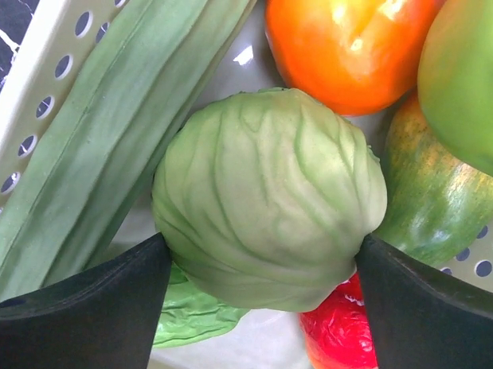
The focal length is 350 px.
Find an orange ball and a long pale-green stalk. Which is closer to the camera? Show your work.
Orange ball: at (344, 44), depth ≈ 13.1 cm
Long pale-green stalk: at (104, 135), depth ≈ 10.8 cm
Depths: 10.8 < 13.1
Closer to the camera: long pale-green stalk
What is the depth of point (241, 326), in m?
0.22
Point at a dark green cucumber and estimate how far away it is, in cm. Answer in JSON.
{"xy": [439, 207], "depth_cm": 15.7}
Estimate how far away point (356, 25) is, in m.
0.13
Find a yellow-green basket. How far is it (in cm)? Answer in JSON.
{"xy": [17, 119], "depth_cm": 10.0}
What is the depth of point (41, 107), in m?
0.10
